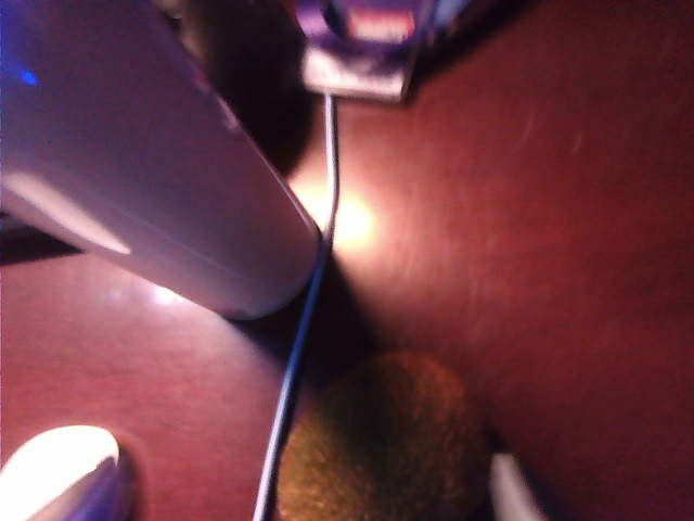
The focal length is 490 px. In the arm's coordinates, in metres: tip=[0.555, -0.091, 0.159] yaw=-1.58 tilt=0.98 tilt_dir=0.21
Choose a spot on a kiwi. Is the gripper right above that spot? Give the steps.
Kiwi: at (380, 440)
Going straight down, the gripper lands at: (377, 471)
Offset right in the image ≈ 0.001 m
Offset up in the image ≈ 0.009 m
Image right, in the arm's axes = (cos(yaw), sin(yaw)) = (cos(-1.58), sin(-1.58)) = (-0.009, -1.000)
Image up, in the arm's axes = (-sin(yaw), cos(yaw)) = (1.000, -0.009)
Move = offset right × image right + offset up × image up = 0.001 × (-0.009, -1.000) + 0.009 × (1.000, -0.009) = (0.009, -0.001) m
Target = tip + move = (0.555, -0.091) + (0.009, -0.001) = (0.564, -0.092) m
Length of the move = √(0.009² + (-0.001)²) = 0.009 m
Lined up (within 0.02 m)? 0.009 < 0.02, so yes
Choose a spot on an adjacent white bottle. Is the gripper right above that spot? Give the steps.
Adjacent white bottle: at (142, 164)
Going straight down, the gripper lands at: (377, 471)
Offset right in the image ≈ -0.043 m
Offset up in the image ≈ 0.068 m
Image right, in the arm's axes = (cos(yaw), sin(yaw)) = (cos(-1.58), sin(-1.58)) = (-0.009, -1.000)
Image up, in the arm's axes = (-sin(yaw), cos(yaw)) = (1.000, -0.009)
Move = offset right × image right + offset up × image up = -0.043 × (-0.009, -1.000) + 0.068 × (1.000, -0.009) = (0.068, 0.042) m
Target = tip + move = (0.555, -0.091) + (0.068, 0.042) = (0.623, -0.049) m
Length of the move = √(0.068² + 0.042²) = 0.080 m
Lined up (within 0.02 m)? 0.080 ≥ 0.02, so no
